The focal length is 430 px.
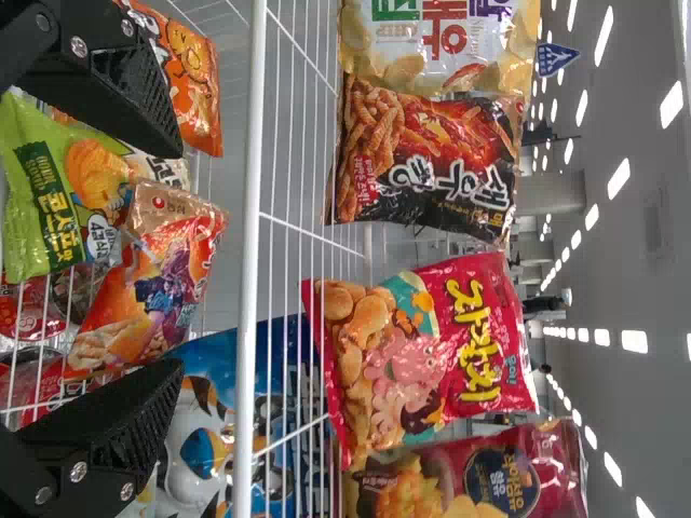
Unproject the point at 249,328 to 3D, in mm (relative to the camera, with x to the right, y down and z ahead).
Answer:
(-66, 48, 281)

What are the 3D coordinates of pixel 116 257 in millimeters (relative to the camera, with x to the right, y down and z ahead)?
(-243, 1, 439)

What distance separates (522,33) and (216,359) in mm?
501

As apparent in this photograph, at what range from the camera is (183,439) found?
44.6 centimetres

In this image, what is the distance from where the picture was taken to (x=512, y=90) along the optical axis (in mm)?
498

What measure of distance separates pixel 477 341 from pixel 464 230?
121 millimetres

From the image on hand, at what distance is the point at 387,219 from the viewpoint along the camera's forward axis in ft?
1.494

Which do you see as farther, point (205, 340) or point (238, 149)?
point (238, 149)

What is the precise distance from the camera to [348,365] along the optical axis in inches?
15.34

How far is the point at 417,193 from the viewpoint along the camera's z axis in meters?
0.444

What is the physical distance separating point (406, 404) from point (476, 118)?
0.303 metres

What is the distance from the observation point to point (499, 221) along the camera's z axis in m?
0.455

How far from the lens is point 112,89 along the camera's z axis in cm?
11.5

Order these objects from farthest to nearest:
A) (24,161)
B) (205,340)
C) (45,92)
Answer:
(205,340)
(24,161)
(45,92)

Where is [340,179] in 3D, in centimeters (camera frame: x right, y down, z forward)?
(-1.0, -7.9, 43.8)

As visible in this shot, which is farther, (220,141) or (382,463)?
(220,141)

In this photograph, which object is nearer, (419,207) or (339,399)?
(339,399)

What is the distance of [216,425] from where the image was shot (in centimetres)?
44.7

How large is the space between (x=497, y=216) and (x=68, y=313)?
49.3cm

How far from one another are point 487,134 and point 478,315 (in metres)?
0.189

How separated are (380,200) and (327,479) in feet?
0.993

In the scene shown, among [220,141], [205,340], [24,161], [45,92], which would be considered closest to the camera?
[45,92]

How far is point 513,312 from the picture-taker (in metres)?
0.458
